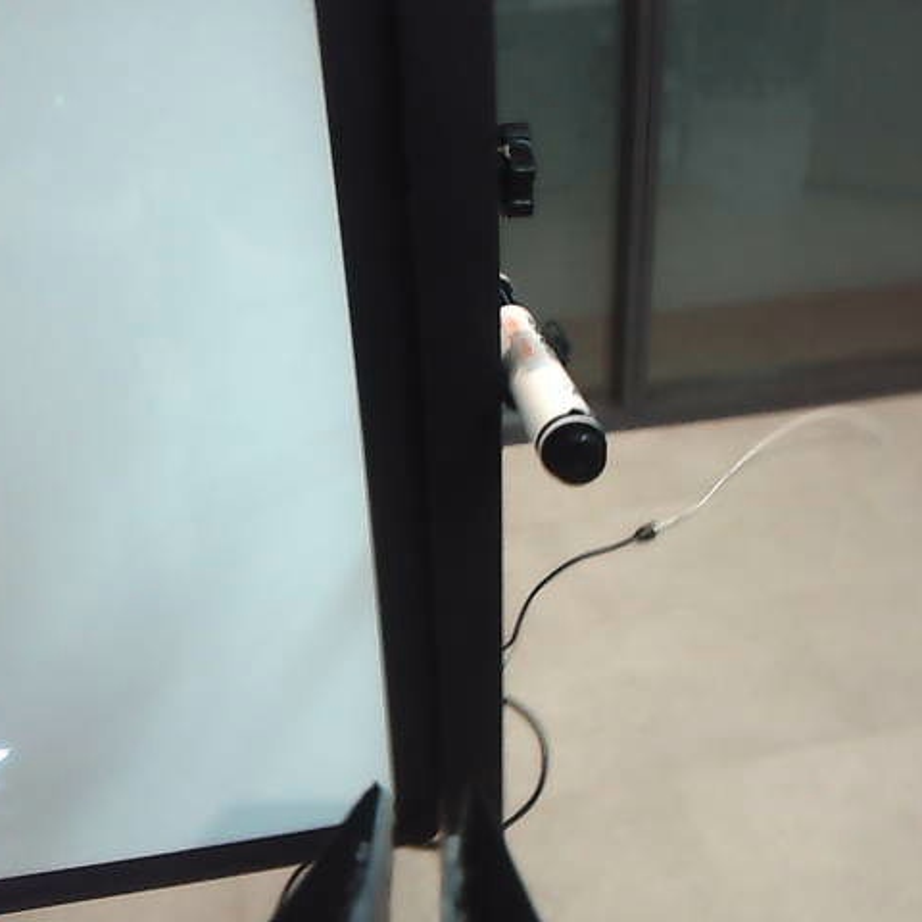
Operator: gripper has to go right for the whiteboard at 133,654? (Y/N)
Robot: N.
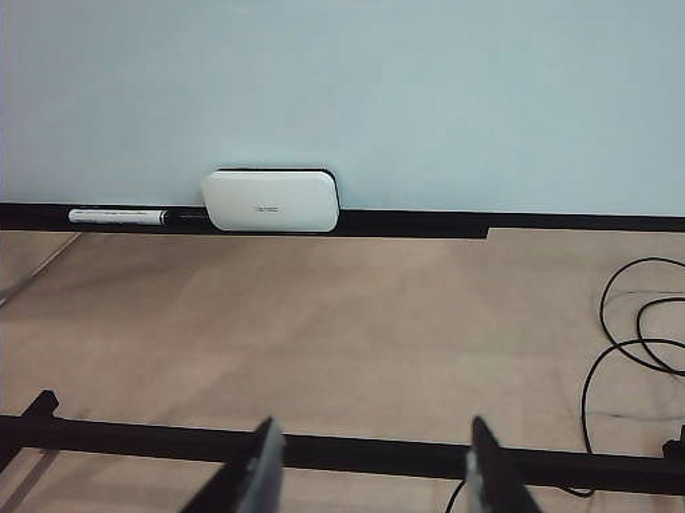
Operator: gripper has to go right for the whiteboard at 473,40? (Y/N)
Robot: Y.
